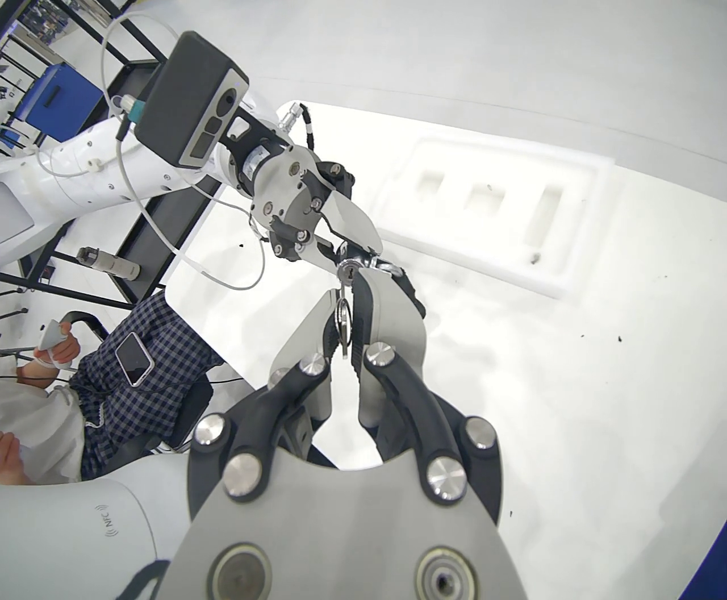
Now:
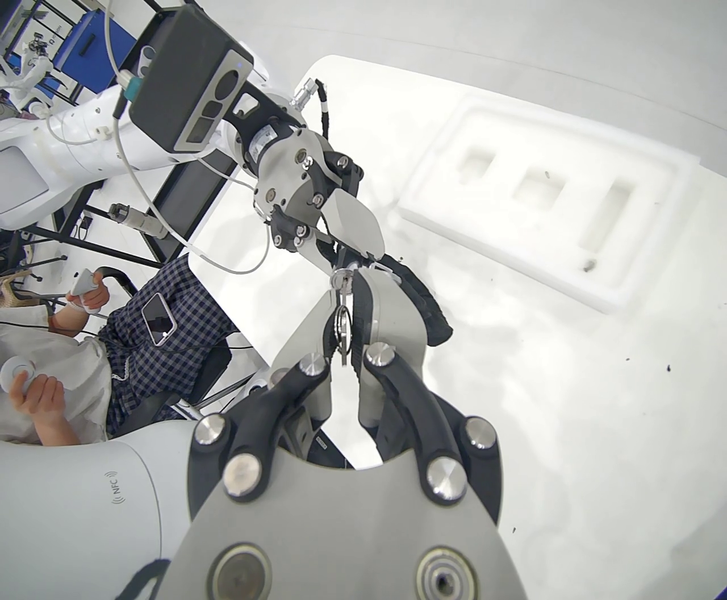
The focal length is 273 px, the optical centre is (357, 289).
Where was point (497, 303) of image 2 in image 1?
[463, 302]
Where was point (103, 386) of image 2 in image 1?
[74, 436]
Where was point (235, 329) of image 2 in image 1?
[216, 362]
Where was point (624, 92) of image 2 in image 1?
[555, 116]
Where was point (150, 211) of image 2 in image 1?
[120, 253]
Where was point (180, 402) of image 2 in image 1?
[161, 446]
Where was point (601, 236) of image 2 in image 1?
[541, 233]
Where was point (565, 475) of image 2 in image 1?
[547, 452]
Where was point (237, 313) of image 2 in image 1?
[218, 342]
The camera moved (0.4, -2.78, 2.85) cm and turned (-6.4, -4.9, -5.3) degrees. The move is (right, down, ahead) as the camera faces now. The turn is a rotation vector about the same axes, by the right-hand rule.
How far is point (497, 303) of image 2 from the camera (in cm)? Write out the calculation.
Same point in image 1: (463, 302)
Lens distortion: small
With the camera's turn undone = (463, 302) rotated by (6.4, 4.9, 5.3) degrees = (490, 283)
Disparity in y = 283 - 303 = -20 px
Pixels from centre = 283 - 289 = -6 px
Depth = (focal length * move down - pixels from centre * move ahead) / disparity = (273 * (-2.78) - (-6) * 2.85) / (-20) = (-758.94 - (-17.1)) / (-20) = -741.84 / (-20) = 37.1 cm
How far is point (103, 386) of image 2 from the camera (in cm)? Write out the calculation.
Same point in image 1: (74, 436)
Lens distortion: too large to triangulate
Depth by eye ≈ 62.7 cm
